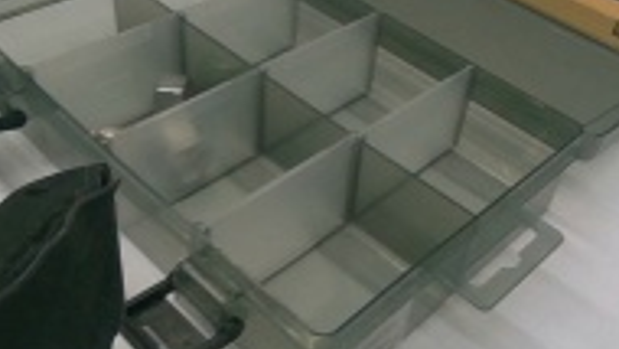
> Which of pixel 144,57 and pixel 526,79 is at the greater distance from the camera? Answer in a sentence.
Pixel 526,79 is further.
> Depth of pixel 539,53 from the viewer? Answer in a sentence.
It's 34.5 cm away.
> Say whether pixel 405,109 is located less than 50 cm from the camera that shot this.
Yes
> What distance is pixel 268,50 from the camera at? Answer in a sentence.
Its depth is about 32.6 cm.
